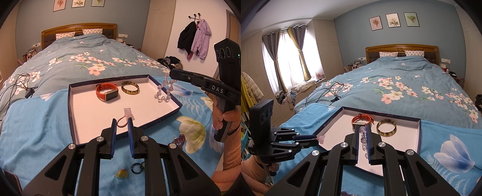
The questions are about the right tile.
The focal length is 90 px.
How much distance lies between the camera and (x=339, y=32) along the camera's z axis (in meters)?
2.185

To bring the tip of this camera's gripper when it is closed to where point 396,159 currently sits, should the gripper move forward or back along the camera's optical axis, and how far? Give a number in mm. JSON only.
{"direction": "back", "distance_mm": 75}

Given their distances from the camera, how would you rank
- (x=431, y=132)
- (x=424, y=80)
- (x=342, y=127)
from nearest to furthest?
(x=431, y=132) < (x=342, y=127) < (x=424, y=80)

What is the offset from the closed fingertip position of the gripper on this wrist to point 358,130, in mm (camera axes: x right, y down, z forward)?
(-5, -5, -23)

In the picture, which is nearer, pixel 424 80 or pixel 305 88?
pixel 424 80

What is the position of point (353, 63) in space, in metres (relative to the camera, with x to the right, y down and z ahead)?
(-0.255, -1.230, 2.582)

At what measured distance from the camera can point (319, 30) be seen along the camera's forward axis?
1.739m

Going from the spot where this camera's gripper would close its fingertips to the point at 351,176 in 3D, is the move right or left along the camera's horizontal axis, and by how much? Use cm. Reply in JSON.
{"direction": "left", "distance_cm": 2.5}

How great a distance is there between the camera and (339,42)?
7.853ft

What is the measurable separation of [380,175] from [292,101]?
2.212 m

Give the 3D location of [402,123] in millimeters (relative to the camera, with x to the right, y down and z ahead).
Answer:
(128, 61, 268)

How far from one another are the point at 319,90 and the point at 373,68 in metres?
0.932

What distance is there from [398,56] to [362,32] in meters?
1.167

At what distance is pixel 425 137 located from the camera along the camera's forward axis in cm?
20.4

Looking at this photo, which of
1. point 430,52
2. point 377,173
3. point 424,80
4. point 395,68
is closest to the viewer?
point 377,173

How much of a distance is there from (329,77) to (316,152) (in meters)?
2.699

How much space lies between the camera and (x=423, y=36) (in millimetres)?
1247

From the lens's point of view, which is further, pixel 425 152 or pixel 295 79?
pixel 295 79

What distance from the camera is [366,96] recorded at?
22.66 inches

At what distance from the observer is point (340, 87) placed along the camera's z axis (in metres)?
1.005

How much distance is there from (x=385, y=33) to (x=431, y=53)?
1163 millimetres

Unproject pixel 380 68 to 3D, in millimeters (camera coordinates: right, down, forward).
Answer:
(248, -477, 1155)

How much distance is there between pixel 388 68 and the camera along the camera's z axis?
45.01 inches

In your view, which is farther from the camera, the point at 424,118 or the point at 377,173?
the point at 424,118

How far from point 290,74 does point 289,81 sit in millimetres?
199

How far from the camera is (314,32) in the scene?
1.650m

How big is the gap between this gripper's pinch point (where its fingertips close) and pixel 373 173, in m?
0.099
